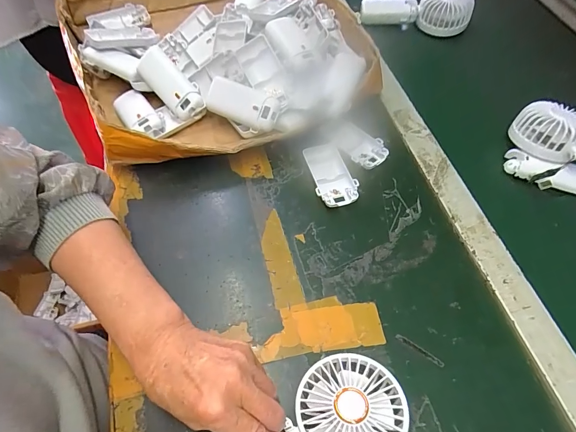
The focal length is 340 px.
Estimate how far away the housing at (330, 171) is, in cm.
43.6
